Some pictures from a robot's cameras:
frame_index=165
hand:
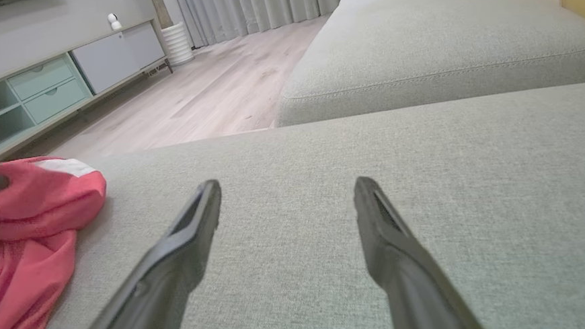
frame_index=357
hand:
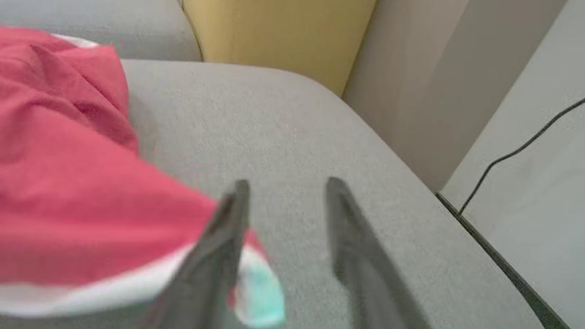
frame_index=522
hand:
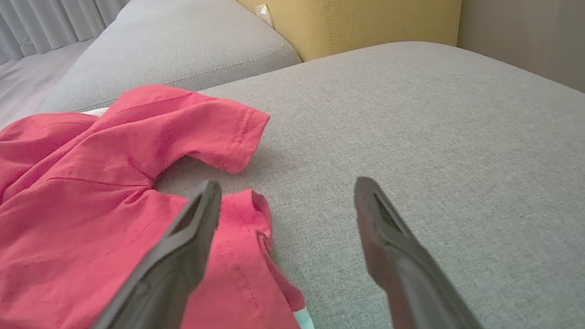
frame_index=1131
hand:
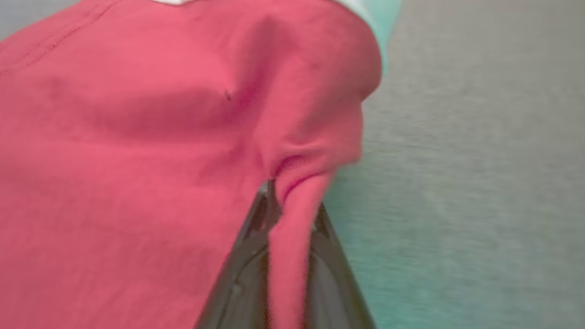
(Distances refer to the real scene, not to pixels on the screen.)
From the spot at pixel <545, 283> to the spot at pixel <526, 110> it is 0.092 meters.
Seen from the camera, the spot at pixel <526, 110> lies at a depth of 0.176 meters.
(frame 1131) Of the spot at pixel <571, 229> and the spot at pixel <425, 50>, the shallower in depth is the spot at pixel <571, 229>.
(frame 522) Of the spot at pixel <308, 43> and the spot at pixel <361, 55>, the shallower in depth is the spot at pixel <361, 55>.
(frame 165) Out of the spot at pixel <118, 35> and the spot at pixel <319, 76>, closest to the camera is the spot at pixel <319, 76>.
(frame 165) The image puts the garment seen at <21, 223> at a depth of 0.252 meters.
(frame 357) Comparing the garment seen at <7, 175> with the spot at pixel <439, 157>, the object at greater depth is the spot at pixel <439, 157>.
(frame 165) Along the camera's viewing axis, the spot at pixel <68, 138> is 2.107 meters out.
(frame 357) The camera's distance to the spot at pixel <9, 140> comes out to 0.171 meters.
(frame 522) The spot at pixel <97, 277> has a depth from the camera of 0.189 meters.
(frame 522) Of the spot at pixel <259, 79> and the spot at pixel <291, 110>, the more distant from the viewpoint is the spot at pixel <259, 79>.
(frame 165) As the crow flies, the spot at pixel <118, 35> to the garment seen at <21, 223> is 2.692 meters.
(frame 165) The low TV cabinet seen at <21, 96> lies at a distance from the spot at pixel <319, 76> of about 1.991 meters.
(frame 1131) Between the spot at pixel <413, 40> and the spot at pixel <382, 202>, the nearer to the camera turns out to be the spot at pixel <382, 202>.
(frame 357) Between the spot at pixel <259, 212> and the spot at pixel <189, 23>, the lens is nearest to the spot at pixel <259, 212>.
